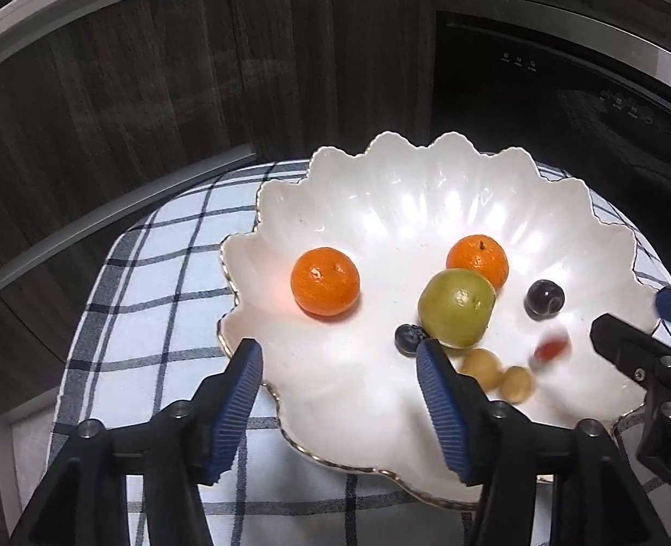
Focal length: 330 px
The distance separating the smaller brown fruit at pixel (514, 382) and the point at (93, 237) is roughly 617 mm.
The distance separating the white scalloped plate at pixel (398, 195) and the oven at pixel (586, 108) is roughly 392 mm.
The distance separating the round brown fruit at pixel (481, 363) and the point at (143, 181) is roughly 543 mm.
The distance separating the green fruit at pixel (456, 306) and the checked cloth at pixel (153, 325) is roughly 216 mm.
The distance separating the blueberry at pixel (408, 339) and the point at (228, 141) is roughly 479 mm.
